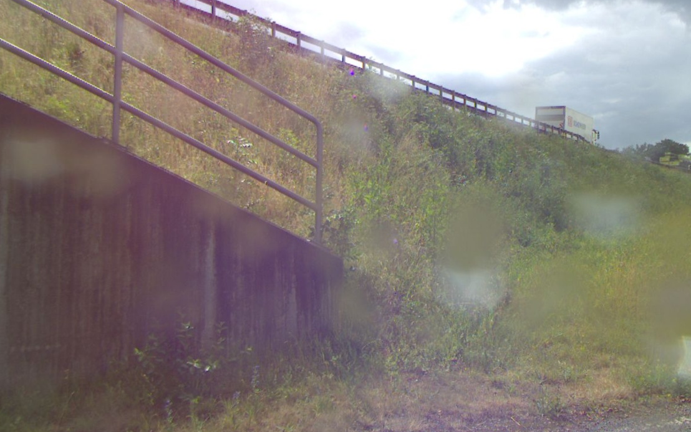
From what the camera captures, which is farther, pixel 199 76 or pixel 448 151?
pixel 448 151

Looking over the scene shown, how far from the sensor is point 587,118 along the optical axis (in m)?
53.3

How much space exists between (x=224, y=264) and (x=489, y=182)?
11.6 meters

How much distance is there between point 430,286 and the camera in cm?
749

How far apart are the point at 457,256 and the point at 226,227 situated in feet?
15.0

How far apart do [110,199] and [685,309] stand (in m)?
7.02

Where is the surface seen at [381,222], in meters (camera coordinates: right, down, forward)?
(0.56, 0.09, 9.27)

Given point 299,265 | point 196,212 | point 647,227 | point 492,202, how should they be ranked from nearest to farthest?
point 196,212 < point 299,265 < point 492,202 < point 647,227

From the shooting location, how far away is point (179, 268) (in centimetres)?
537

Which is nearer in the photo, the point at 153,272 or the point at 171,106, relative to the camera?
the point at 153,272

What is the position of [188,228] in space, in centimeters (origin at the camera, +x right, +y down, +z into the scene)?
(-135, 10, 540)

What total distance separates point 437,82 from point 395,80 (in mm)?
9386

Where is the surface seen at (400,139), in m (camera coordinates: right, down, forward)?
(1.37, -1.80, 15.01)

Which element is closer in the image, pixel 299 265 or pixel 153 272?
pixel 153 272

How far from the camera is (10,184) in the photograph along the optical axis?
4.85 m

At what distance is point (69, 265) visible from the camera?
5.01 meters

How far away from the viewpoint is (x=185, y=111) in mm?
8324

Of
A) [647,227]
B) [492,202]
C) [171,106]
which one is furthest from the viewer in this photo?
[647,227]

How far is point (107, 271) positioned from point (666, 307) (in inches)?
268

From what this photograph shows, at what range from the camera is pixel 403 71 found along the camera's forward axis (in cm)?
2808

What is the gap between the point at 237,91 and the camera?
1154cm

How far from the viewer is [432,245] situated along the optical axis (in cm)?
828

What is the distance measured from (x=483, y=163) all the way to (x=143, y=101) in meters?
14.1
